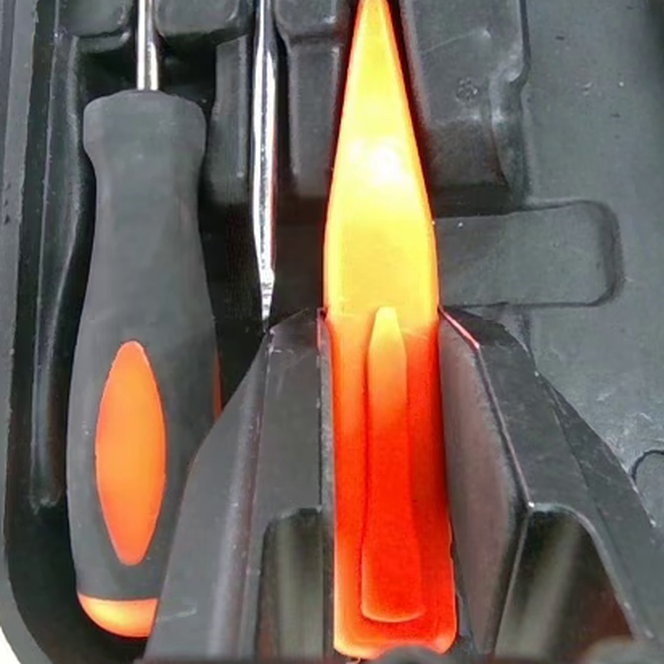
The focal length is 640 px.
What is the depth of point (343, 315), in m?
0.093
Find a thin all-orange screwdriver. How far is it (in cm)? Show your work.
Location: (394, 563)
Edges: (329, 326), (438, 323)
Apparent span = sqrt((438 - 329)^2 + (326 - 323)^2) = 109 px
Actual span: about 1.6 cm
Distance = focal length * actual span / apparent span = 640 * 1.6 / 109 = 9.4 cm
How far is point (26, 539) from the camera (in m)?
0.105
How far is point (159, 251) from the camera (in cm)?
10.5
